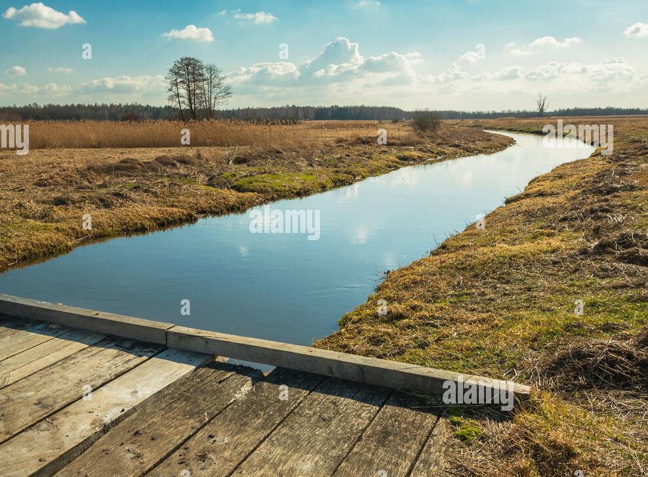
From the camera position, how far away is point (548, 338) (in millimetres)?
5710

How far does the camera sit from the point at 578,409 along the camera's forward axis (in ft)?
12.3

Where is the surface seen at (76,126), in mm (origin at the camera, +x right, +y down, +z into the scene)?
(-15854, -7188, 34143)

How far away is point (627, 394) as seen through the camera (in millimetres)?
4092

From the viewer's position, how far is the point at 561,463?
9.58 feet

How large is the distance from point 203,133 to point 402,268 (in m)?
25.7

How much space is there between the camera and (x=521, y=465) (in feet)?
9.45

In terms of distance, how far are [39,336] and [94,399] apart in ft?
4.74

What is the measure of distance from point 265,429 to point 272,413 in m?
0.19

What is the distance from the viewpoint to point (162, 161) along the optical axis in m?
22.2

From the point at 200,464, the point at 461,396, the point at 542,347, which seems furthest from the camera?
the point at 542,347

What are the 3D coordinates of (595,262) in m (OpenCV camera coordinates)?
(4.19, 0.37, 8.79)

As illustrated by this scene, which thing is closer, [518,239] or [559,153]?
[518,239]

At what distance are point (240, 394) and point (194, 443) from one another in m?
0.65

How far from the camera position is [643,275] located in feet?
25.4

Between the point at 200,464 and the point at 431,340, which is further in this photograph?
the point at 431,340

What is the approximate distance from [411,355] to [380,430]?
2.47 metres

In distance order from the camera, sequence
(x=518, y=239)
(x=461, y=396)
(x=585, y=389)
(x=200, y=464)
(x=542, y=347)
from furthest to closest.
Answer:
(x=518, y=239), (x=542, y=347), (x=585, y=389), (x=461, y=396), (x=200, y=464)

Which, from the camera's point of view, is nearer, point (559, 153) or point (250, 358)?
point (250, 358)

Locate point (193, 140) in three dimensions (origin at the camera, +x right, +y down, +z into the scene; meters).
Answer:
(-7.96, -6.00, 33.03)

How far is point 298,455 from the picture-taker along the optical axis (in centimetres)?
296

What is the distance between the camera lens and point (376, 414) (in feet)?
11.2

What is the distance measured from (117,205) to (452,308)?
11239 mm
